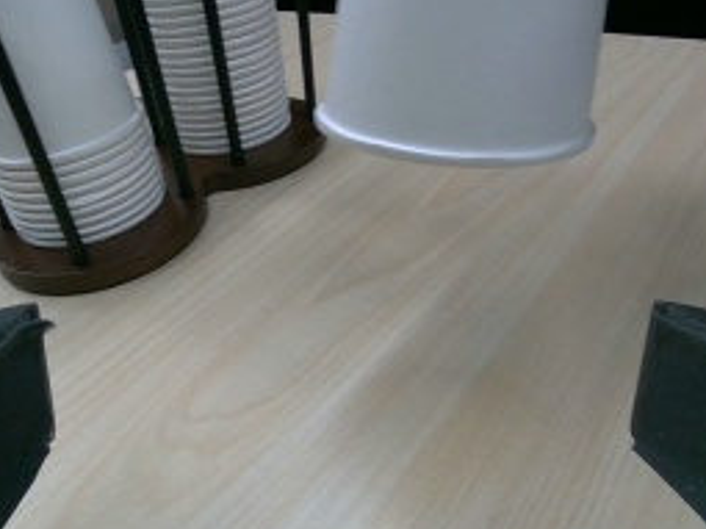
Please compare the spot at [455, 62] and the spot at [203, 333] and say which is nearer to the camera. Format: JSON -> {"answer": "spot at [455, 62]"}
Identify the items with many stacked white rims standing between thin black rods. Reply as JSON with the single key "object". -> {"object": "stacked cups"}
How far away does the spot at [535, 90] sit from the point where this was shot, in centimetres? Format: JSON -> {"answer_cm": 14.2}
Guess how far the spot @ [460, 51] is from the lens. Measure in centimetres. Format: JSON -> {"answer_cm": 13.6}
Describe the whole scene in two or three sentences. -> A light wood-grain tabletop fills most of the view, with dark gripper fingers at the left and right edges. At the upper left, stacks of white cups stand upside down in a dark brown holder with thin black rods. Another white cup, also upside down, is at the top of the picture, to the right of the holder.
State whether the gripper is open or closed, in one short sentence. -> The gripper is open.
